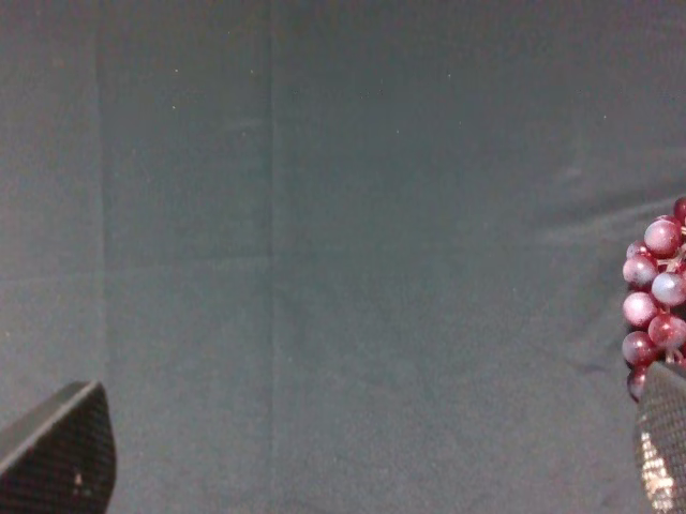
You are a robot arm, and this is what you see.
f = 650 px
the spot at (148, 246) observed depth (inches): 16.1
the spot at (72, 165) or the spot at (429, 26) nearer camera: spot at (72, 165)
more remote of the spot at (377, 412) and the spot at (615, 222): spot at (615, 222)
